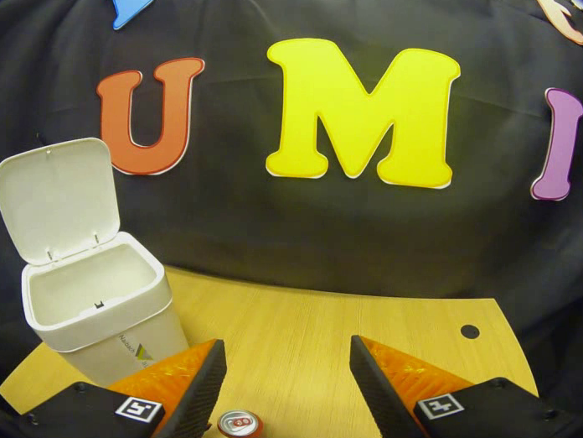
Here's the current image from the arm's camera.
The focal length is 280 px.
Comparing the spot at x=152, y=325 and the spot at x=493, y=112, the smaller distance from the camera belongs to the spot at x=152, y=325.
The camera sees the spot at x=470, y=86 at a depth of 370mm.
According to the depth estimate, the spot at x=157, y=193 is 594mm from the camera.
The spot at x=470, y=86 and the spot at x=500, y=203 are 281mm apart.
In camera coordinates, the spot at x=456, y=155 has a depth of 431mm.
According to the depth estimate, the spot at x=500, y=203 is 445mm from the camera.
